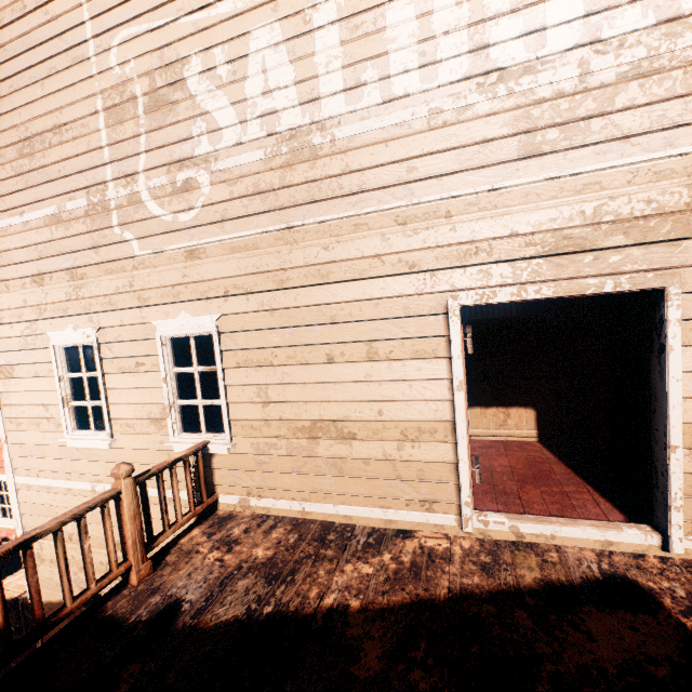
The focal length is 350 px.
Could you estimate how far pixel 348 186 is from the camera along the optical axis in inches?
138

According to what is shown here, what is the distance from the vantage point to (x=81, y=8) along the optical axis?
170 inches

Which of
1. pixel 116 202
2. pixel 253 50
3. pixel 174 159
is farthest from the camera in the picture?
pixel 116 202

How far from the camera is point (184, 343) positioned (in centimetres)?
943

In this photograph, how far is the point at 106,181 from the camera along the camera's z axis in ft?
14.7

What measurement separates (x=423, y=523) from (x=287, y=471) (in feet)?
5.32

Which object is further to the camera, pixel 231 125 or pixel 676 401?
pixel 231 125

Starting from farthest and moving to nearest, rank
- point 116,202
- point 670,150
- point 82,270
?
point 82,270
point 116,202
point 670,150

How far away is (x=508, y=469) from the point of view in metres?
4.58

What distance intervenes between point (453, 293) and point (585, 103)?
1831 mm

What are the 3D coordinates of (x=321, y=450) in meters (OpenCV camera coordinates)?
(-0.28, 1.18, 3.92)

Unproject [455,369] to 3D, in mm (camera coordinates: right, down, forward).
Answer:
(1036, 220, 3268)

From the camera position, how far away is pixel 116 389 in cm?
482

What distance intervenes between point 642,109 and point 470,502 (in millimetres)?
3630

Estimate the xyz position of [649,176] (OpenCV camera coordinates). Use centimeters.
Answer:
(243, -136, 278)

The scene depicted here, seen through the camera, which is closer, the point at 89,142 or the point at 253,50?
the point at 253,50

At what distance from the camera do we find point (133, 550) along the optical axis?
3250 mm

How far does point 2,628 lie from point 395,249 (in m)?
4.18

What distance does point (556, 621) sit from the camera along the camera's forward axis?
2484 mm

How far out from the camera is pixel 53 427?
17.4 ft

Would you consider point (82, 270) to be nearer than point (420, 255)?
No

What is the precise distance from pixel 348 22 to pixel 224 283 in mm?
2914

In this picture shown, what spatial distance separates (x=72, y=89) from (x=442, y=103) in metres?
4.77
